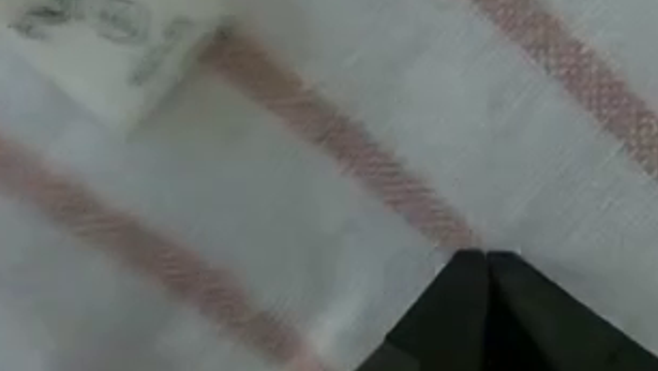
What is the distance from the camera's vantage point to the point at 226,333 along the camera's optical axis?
12.1 cm

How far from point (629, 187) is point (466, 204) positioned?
26 mm

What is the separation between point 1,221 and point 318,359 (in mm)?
58

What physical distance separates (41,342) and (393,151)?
0.228 feet

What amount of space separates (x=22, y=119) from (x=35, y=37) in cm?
1.4

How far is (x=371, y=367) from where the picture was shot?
0.226 feet

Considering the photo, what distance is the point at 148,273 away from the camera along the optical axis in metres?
0.121

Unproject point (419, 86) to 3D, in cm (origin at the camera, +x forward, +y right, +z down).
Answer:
(11.0, 1.5, -1.6)

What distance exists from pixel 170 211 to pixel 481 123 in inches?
2.08

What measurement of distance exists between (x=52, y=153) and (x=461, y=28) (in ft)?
0.230

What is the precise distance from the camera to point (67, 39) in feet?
0.383

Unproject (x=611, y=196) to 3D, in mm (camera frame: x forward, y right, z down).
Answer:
(105, 45, 2)

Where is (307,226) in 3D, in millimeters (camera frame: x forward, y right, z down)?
(115, -3, 7)

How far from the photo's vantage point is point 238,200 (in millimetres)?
116

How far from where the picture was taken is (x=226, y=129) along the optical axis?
0.115 metres

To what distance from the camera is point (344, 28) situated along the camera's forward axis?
0.111m

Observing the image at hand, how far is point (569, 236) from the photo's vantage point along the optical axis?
107mm

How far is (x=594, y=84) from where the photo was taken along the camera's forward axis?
0.342 feet
